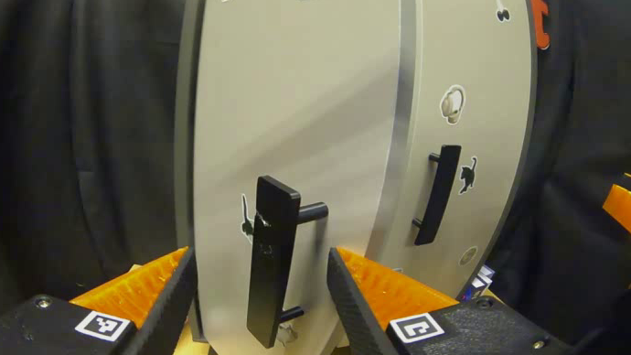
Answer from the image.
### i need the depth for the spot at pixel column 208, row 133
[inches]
11.5

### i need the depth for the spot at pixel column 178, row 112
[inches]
12.5

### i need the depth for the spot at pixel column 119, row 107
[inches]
24.3

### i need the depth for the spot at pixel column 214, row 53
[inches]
10.2

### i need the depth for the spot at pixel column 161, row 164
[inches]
28.1

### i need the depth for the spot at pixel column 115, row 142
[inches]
25.8

